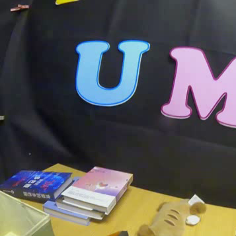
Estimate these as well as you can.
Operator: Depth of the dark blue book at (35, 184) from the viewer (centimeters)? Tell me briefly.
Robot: Around 73.3 centimeters.
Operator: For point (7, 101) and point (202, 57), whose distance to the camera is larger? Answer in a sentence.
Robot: Point (7, 101) is the farther one.
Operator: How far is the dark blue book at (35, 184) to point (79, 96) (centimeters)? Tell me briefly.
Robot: About 48.7 centimeters apart.
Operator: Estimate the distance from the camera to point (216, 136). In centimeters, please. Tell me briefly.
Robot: Depth: 74.3 centimeters.
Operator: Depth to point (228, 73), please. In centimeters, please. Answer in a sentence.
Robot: The camera is 69.6 centimeters from point (228, 73).
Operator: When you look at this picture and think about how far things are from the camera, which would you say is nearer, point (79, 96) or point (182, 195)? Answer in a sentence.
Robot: Point (182, 195) is the nearer one.
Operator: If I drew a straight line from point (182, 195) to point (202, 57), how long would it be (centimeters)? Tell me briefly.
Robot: About 65.0 centimeters, straight-line.
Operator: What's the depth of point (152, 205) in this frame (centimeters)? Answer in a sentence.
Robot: It's about 72.2 centimeters away.
